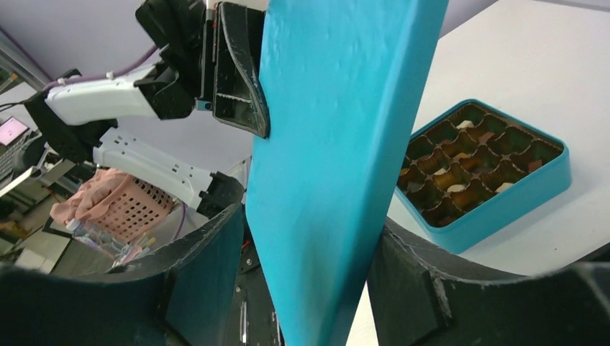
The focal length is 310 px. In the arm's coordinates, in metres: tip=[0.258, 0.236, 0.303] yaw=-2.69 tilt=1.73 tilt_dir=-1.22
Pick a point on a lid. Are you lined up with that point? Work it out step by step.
Lid: pixel (346, 57)
Going straight down, the gripper lands at: (304, 213)
Offset right in the image ≈ 0.050 m
Offset up in the image ≈ 0.019 m
Image right, in the arm's axes = (cos(yaw), sin(yaw)) = (cos(-2.69), sin(-2.69)) = (-0.900, -0.436)
Image up, in the arm's axes = (-sin(yaw), cos(yaw)) = (0.436, -0.900)
Move = offset right * image right + offset up * image up = 0.050 * (-0.900, -0.436) + 0.019 * (0.436, -0.900) = (-0.037, -0.039) m
Target = tip + move = (0.258, 0.236) + (-0.037, -0.039) = (0.221, 0.197) m
Distance to move = sqrt((-0.037)^2 + (-0.039)^2) = 0.054 m
Lined up (within 0.02 m)? 0.054 >= 0.02, so no
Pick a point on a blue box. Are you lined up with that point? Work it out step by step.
Blue box: pixel (465, 158)
Going straight down, the gripper lands at: (304, 213)
Offset right in the image ≈ 0.116 m
Offset up in the image ≈ 0.242 m
Image right, in the arm's axes = (cos(yaw), sin(yaw)) = (cos(-2.69), sin(-2.69)) = (-0.900, -0.436)
Image up, in the arm's axes = (-sin(yaw), cos(yaw)) = (0.436, -0.900)
Move = offset right * image right + offset up * image up = 0.116 * (-0.900, -0.436) + 0.242 * (0.436, -0.900) = (0.001, -0.268) m
Target = tip + move = (0.258, 0.236) + (0.001, -0.268) = (0.259, -0.032) m
Distance to move = sqrt(0.001^2 + (-0.268)^2) = 0.268 m
Lined up (within 0.02 m)? 0.268 >= 0.02, so no
